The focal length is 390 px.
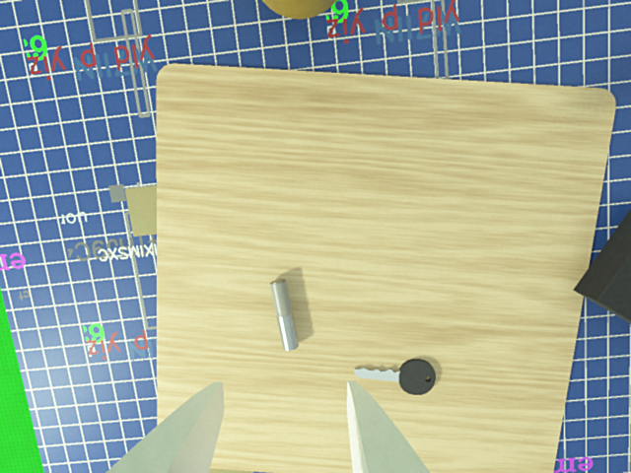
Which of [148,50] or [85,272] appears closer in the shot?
[148,50]

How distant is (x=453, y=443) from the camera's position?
0.261 meters

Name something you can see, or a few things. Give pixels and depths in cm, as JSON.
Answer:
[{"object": "key", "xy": [404, 375], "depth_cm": 25.1}, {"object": "battery", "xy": [284, 314], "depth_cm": 23.9}]

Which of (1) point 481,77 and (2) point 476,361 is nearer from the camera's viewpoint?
(1) point 481,77

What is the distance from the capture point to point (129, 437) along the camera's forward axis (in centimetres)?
26.8

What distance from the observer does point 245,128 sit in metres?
0.233

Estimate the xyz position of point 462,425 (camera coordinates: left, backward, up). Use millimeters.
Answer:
(-98, -259, -126)

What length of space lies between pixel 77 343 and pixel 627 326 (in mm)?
358

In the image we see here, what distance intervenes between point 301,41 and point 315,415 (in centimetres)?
23.6

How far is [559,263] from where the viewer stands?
0.791ft

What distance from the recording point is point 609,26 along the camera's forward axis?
22.2 centimetres

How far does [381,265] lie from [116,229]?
0.552ft

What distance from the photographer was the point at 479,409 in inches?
10.12

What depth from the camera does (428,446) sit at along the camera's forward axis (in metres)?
0.262

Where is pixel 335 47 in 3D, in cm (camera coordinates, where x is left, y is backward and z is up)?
(-1.2, -22.7, 11.0)

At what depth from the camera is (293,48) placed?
227mm

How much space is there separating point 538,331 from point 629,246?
0.071 m
